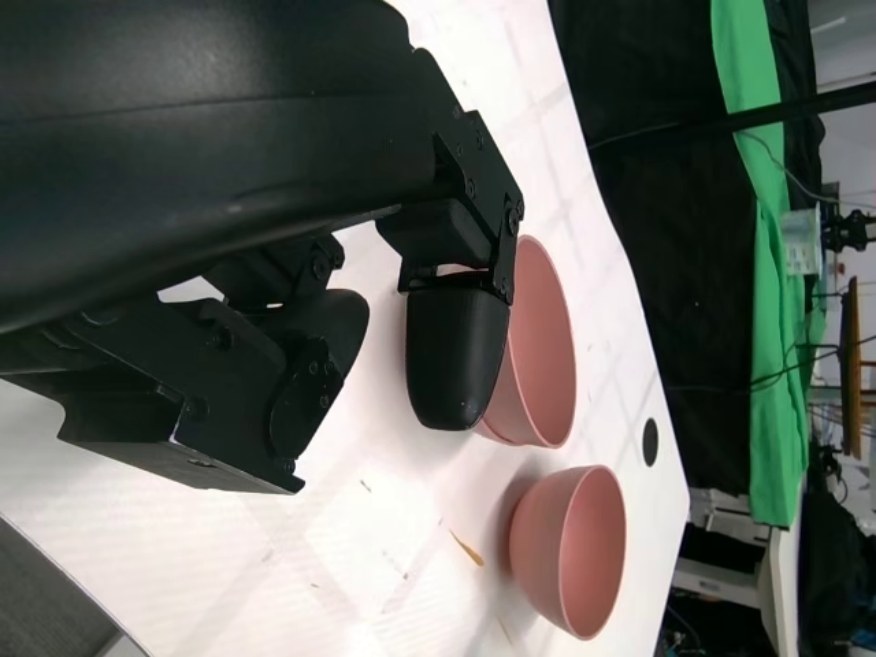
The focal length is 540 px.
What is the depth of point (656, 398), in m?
0.683
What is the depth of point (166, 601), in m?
0.203
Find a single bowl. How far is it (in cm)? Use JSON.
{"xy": [575, 549], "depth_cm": 43.7}
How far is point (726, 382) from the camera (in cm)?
95.3
